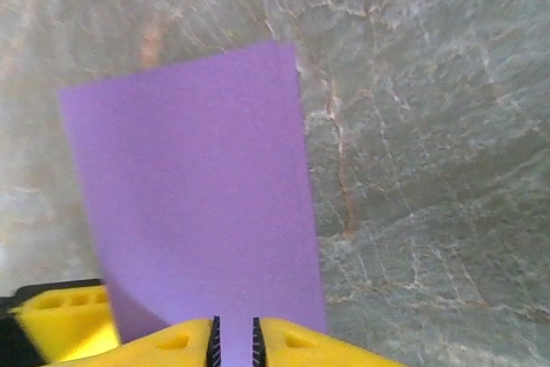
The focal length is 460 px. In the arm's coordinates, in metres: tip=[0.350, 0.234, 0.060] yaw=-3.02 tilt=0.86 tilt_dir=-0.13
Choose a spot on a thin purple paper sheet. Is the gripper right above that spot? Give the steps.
Thin purple paper sheet: pixel (190, 154)
Spot straight below the gripper: (362, 270)
Error right in the picture ≈ -0.066 m
Error up in the picture ≈ 0.021 m
Picture right, in the arm's axes = (cos(yaw), sin(yaw)) = (cos(-3.02), sin(-3.02)) = (-0.993, -0.121)
Picture up, in the arm's axes = (-sin(yaw), cos(yaw)) = (0.121, -0.993)
Move = error right * picture right + error up * picture up = -0.066 * (-0.993, -0.121) + 0.021 * (0.121, -0.993) = (0.068, -0.013) m
Target = tip + move = (0.350, 0.234) + (0.068, -0.013) = (0.418, 0.221) m
Length of the move = sqrt(0.068^2 + (-0.013)^2) = 0.069 m
Lined up (within 0.02 m)? 0.069 >= 0.02, so no
